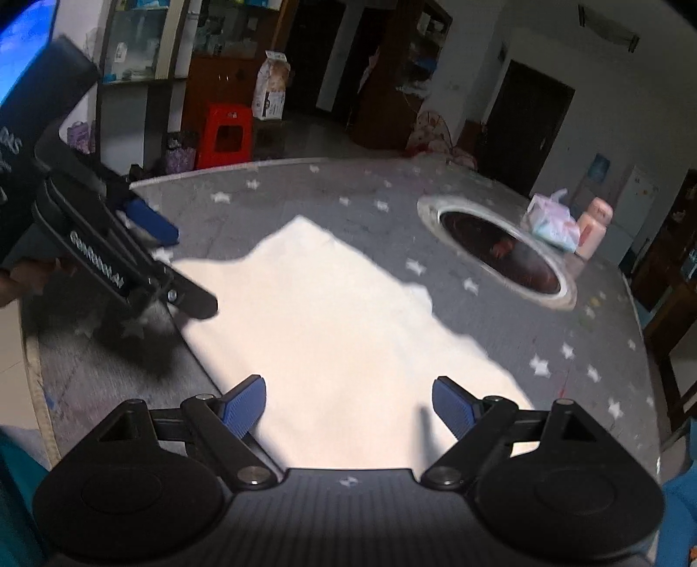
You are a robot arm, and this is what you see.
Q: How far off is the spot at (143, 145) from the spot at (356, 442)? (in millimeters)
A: 2035
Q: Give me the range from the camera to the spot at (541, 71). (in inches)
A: 121.9
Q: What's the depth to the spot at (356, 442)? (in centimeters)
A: 14.9
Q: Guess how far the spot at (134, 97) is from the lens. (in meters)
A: 1.188
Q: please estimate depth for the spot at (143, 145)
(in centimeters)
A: 145.2
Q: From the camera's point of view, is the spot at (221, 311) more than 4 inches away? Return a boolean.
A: True
